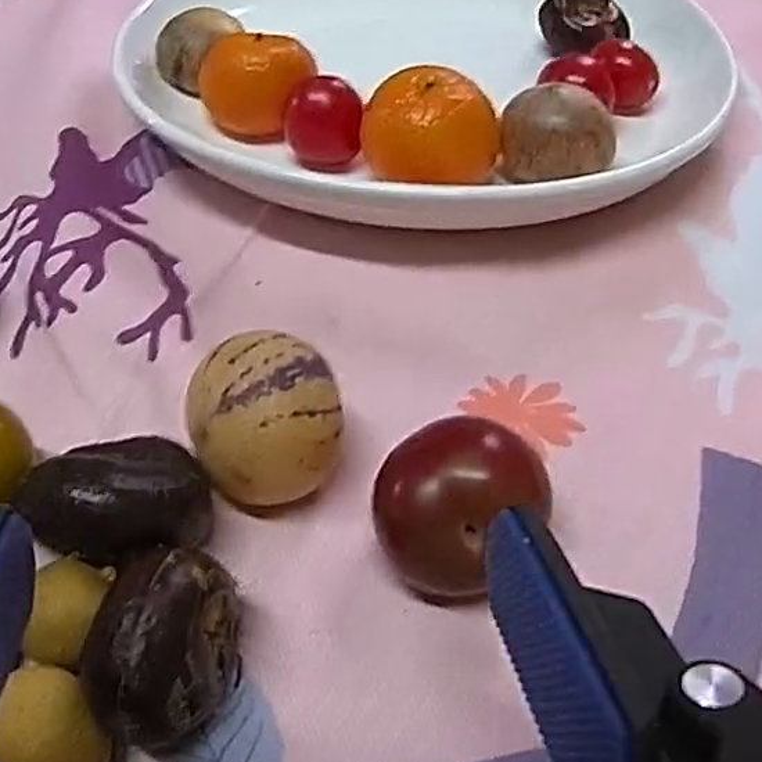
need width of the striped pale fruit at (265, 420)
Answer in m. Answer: 0.036 m.
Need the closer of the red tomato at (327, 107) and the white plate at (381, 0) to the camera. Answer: The red tomato.
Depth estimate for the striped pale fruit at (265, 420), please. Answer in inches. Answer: 7.4 in.
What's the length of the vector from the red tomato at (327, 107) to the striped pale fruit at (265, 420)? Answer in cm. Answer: 13.6 cm.
